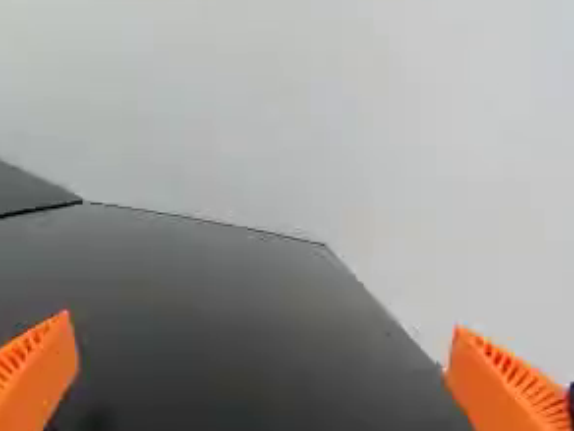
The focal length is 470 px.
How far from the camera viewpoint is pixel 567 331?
3.198 feet

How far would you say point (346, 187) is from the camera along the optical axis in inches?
36.76

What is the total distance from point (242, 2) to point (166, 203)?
40.6cm

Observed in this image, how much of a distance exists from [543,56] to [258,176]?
1.948 feet

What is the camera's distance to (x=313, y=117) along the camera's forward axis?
91.9 cm

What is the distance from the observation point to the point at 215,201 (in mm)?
920

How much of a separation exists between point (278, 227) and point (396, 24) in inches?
17.52

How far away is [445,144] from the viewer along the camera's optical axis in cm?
93.8

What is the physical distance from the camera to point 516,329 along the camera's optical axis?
0.968 m

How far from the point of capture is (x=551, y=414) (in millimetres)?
133

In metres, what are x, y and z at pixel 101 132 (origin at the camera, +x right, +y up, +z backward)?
(-0.358, 0.157, -0.899)

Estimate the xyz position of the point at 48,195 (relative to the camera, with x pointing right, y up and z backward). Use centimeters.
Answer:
(-40.0, 3.2, -77.4)

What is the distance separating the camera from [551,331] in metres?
0.973

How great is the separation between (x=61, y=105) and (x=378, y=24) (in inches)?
24.44

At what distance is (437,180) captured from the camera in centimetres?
94.2

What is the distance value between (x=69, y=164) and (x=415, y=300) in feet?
2.405

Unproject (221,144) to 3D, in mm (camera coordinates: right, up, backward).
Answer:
(-128, 135, -914)

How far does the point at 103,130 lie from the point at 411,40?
61.4 cm
